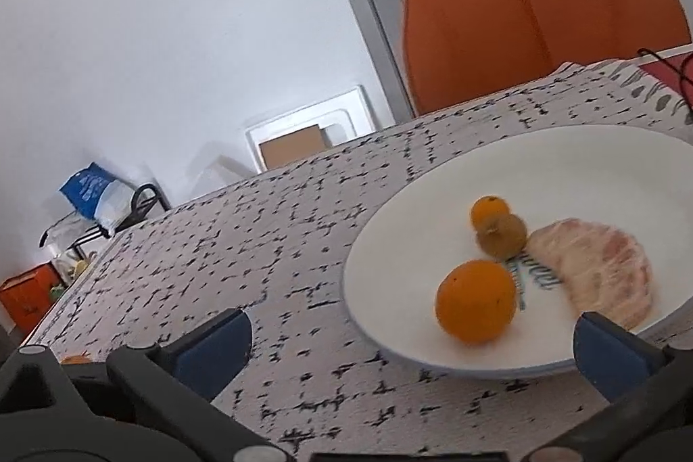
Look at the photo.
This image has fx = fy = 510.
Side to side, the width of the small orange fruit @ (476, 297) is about 36 mm.
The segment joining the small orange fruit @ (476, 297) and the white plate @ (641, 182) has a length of 133 mm.
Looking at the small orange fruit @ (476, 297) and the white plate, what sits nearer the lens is the small orange fruit.
